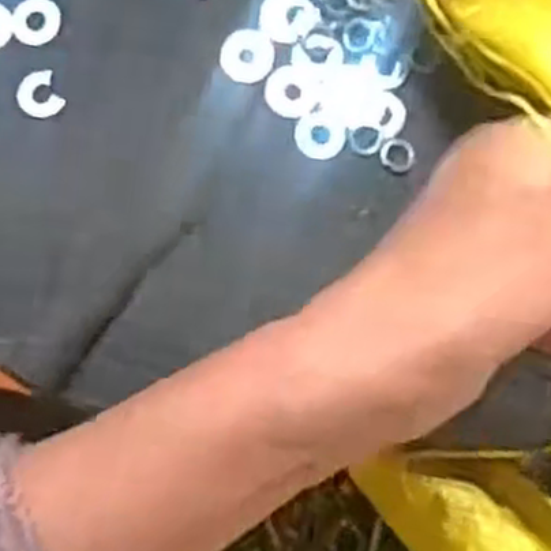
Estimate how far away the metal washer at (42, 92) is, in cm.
38.3
